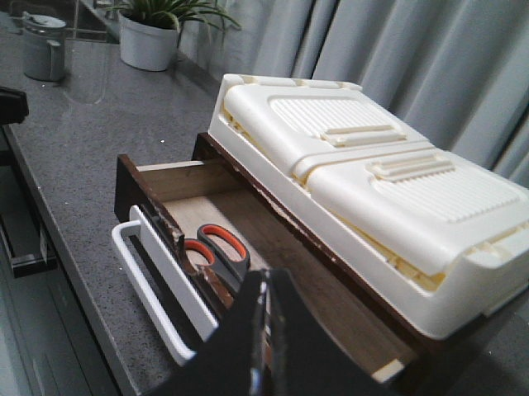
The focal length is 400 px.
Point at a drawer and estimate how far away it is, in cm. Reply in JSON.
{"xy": [183, 195], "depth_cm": 49.7}
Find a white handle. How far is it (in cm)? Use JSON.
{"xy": [204, 322], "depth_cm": 31.3}
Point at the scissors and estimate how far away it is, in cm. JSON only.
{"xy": [216, 243], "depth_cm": 43.2}
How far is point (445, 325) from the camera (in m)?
0.296
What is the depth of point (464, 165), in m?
0.480
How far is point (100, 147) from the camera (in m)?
0.788
